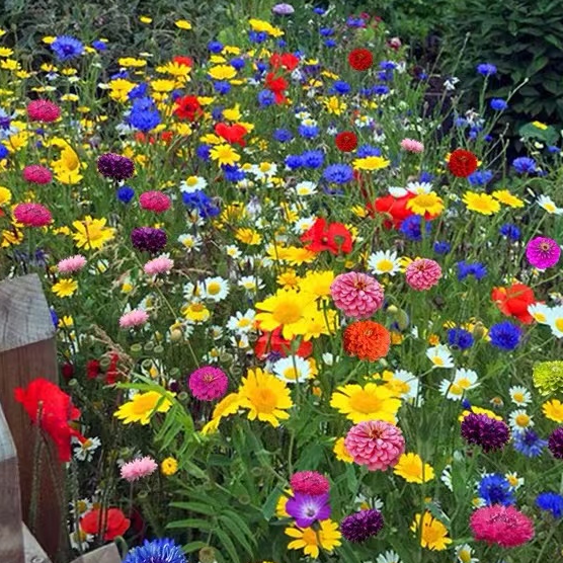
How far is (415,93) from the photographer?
13.3 ft

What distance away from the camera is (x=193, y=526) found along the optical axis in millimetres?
1136

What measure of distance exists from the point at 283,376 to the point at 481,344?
0.57 m

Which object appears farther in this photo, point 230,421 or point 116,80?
point 116,80

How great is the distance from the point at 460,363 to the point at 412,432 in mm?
304

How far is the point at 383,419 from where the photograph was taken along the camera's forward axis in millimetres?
1144

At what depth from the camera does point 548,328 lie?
207 cm

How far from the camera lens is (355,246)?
1991mm

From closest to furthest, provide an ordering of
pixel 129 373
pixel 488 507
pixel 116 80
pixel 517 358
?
pixel 488 507
pixel 129 373
pixel 517 358
pixel 116 80

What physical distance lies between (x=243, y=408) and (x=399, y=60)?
3.66 m

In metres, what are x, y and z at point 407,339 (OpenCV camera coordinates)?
(0.25, 0.11, 1.74)

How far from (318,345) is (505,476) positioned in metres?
0.37

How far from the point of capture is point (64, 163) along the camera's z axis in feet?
6.66

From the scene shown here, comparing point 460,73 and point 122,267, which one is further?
point 460,73

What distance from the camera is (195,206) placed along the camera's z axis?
2072mm

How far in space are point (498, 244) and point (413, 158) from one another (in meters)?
0.70

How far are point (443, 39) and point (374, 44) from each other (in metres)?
0.43

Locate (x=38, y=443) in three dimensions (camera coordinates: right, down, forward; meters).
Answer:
(-0.32, 0.22, 1.19)

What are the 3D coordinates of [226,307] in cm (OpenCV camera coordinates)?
(-11, 5, 184)

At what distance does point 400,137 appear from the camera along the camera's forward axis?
128 inches

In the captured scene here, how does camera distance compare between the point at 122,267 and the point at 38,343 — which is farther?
the point at 122,267

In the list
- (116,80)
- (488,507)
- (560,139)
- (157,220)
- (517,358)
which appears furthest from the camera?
(560,139)

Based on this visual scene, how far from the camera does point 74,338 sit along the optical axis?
1.69 metres
